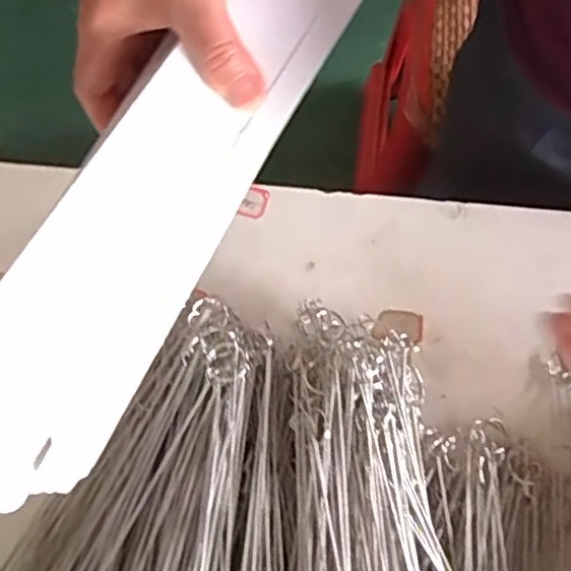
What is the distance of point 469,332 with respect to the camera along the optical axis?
471 millimetres

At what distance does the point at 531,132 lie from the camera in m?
0.527

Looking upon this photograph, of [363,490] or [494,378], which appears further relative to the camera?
[494,378]

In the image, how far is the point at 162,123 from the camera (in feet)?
1.044

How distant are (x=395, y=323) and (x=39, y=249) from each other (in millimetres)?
270

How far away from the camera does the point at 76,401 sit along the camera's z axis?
0.904 ft

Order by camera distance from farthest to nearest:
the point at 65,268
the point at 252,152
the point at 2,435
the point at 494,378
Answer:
the point at 494,378
the point at 252,152
the point at 65,268
the point at 2,435

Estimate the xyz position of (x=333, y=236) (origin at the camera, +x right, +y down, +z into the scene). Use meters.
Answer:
(0.036, -0.037, 0.492)

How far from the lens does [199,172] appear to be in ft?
1.071

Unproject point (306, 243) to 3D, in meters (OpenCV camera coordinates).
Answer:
(0.016, -0.031, 0.489)

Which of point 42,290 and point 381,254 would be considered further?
point 381,254

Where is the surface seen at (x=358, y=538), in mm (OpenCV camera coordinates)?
(43, 150, 393)

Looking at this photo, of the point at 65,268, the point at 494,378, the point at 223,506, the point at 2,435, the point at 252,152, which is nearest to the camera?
the point at 2,435

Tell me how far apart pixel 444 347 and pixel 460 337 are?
14mm

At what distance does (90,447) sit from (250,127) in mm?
173

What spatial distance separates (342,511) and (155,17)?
0.294m

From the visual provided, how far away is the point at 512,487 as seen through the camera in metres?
0.429

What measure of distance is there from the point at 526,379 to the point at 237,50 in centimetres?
29.6

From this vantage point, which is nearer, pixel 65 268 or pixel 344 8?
pixel 65 268

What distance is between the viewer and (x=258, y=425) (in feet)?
1.389

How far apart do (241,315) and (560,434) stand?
231mm

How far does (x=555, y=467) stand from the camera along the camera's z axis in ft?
1.432

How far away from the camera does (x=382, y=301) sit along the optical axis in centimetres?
48.2
